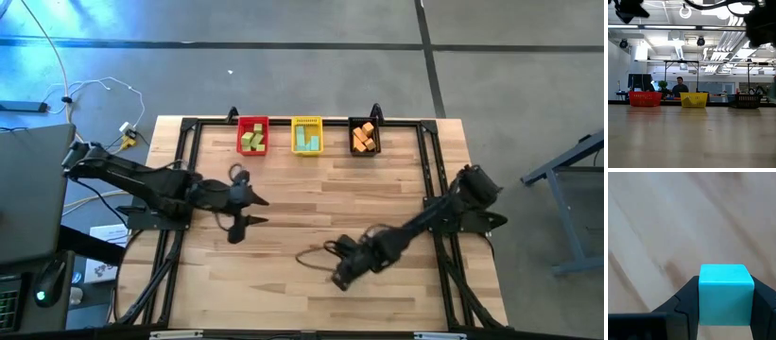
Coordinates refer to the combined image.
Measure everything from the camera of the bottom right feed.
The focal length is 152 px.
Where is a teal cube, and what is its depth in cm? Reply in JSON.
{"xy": [725, 294], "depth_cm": 8.0}
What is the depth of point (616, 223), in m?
0.172
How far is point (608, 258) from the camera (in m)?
0.178
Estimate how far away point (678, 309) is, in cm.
6.1
